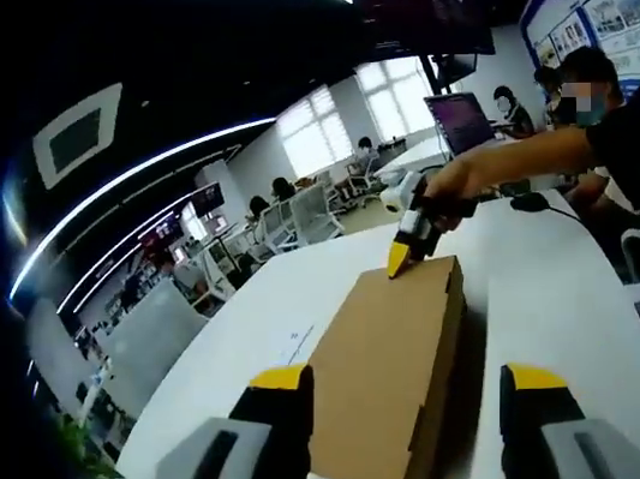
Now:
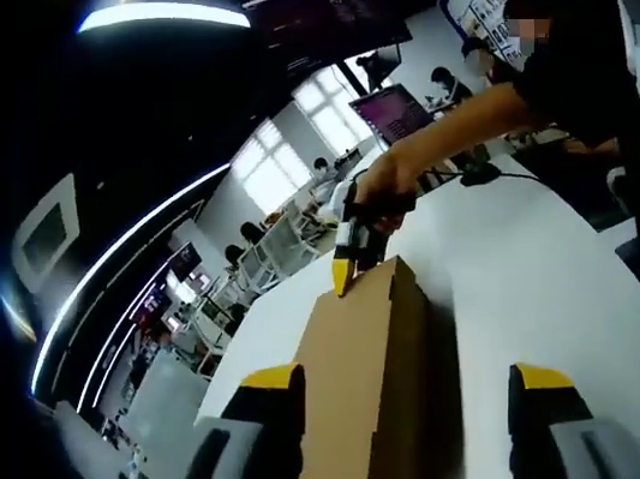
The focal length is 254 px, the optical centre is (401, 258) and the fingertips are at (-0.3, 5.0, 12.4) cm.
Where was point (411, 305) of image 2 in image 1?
[458, 303]
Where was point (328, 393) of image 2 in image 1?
[369, 366]
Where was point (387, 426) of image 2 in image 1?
[429, 405]
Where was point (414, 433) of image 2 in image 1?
[437, 420]
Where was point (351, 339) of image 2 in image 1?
[400, 320]
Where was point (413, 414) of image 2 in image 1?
[440, 402]
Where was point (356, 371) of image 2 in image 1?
[404, 351]
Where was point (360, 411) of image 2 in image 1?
[406, 386]
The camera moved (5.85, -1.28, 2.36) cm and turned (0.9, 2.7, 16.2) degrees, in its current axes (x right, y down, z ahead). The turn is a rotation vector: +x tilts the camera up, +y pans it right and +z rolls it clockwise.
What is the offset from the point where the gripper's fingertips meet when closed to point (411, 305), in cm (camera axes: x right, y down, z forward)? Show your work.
Same point in image 1: (458, 303)
Lens distortion: small
Without the rotation = (458, 303) rotated by (-0.9, -2.7, -16.2) degrees = (457, 291)
Disparity in x = 457 - 411 = 46 px
Pixels from centre = 457 - 401 = 56 px
Depth = (focal length * move right - pixels from centre * move ahead) / disparity = (254 * 5.85 - 56 * 2.36) / 46 = (1485.9 - 132.16) / 46 = 1353.74 / 46 = 29.4 cm
Right of the camera = (x - centre x) * depth / focal length = (411 - 401) * 29.4 / 254 = 1.2 cm
Down from the camera = (y - centre y) * depth / focal length = (305 - 258) * 29.4 / 254 = 5.4 cm
Offset = (right, down, depth) - fingertips = (1.2, 5.4, 29.4) - (-0.3, 5.0, 12.4) = (1.5, 0.4, 17.0) cm
Between the fingers? no
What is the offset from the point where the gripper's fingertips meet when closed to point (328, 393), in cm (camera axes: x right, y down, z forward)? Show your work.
Same point in image 1: (369, 366)
Lens distortion: too large to triangulate
Depth by eye ~ 20.6 cm
Right of the camera ~ -6.8 cm
Down from the camera ~ 12.6 cm
Offset = (right, down, depth) - fingertips = (-6.8, 12.6, 20.6) - (-0.3, 5.0, 12.4) = (-6.5, 7.6, 8.2) cm
Between the fingers? no
